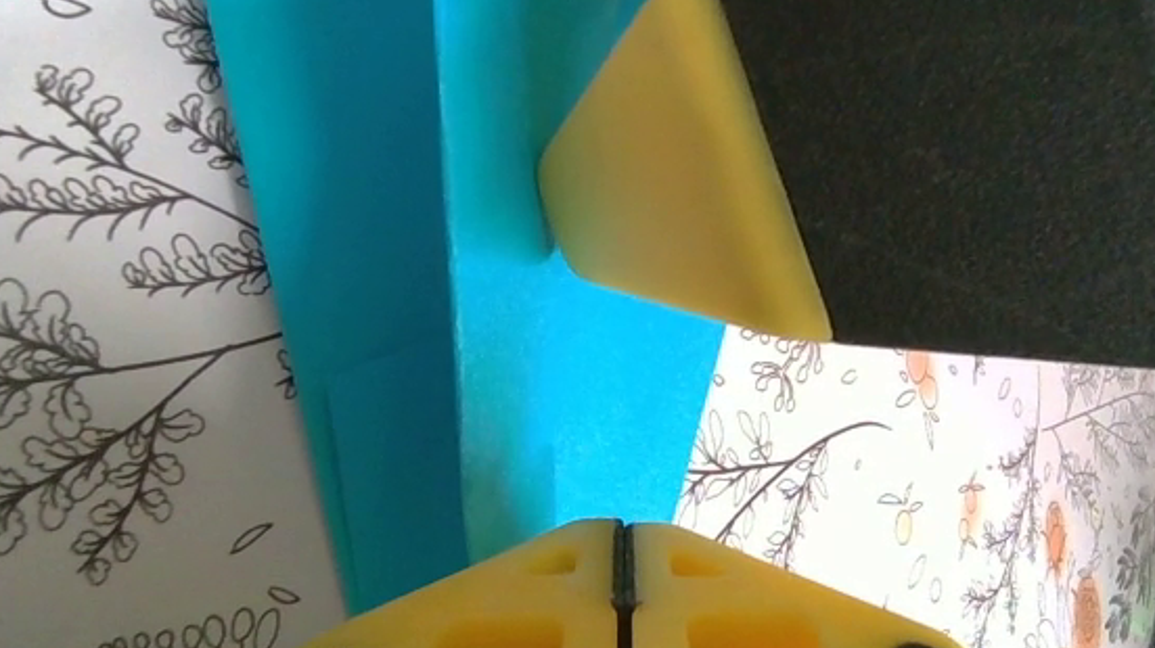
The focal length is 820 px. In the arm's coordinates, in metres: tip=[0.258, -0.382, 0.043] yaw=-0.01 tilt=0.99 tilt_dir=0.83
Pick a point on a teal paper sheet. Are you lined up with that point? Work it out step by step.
Teal paper sheet: pixel (542, 398)
Where the gripper would land if it went straight down: (519, 547)
Offset right in the image ~ 0.002 m
Offset up in the image ~ 0.019 m
Image right, in the arm's axes = (cos(yaw), sin(yaw)) = (cos(-0.01), sin(-0.01)) = (1.000, -0.010)
Image up, in the arm's axes = (-sin(yaw), cos(yaw)) = (0.010, 1.000)
Move = offset right * image right + offset up * image up = 0.002 * (1.000, -0.010) + 0.019 * (0.010, 1.000) = (0.002, 0.019) m
Goal = tip + move = (0.258, -0.382) + (0.002, 0.019) = (0.260, -0.363) m
Distance to move = sqrt(0.002**2 + 0.019**2) = 0.019 m
Lined up (within 0.02 m)? 0.019 < 0.02, so yes
